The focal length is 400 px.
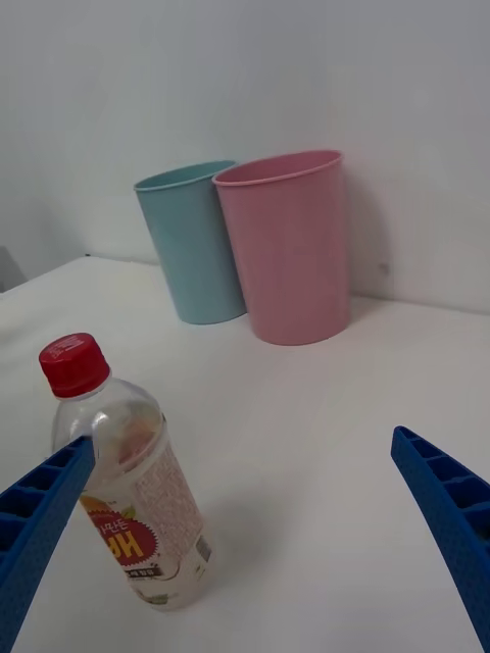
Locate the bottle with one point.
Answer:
(132, 490)

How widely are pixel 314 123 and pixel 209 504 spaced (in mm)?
488

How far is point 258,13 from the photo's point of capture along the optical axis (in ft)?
1.672

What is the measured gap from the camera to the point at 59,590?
1.035 ft

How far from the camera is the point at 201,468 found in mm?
396

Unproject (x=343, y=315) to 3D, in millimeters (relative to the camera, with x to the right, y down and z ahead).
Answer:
(142, -19, 555)

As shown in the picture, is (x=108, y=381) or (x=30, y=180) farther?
(x=30, y=180)

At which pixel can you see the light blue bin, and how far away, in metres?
(195, 246), 0.584 metres

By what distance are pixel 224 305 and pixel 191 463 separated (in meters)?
0.291

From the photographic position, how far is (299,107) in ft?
1.772

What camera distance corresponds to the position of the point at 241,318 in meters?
0.649

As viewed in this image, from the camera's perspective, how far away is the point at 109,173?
0.881 metres

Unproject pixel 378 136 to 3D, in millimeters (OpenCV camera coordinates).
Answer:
(172, -242, 497)

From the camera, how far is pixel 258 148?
24.09 inches

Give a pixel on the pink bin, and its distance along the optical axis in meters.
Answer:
(291, 250), 0.482 meters

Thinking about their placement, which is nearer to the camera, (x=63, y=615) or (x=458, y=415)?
(x=63, y=615)

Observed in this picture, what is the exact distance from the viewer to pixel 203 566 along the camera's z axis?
0.289 metres

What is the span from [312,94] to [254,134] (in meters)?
0.112

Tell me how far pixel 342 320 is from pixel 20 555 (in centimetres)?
50.9

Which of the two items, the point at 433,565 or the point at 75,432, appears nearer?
the point at 75,432
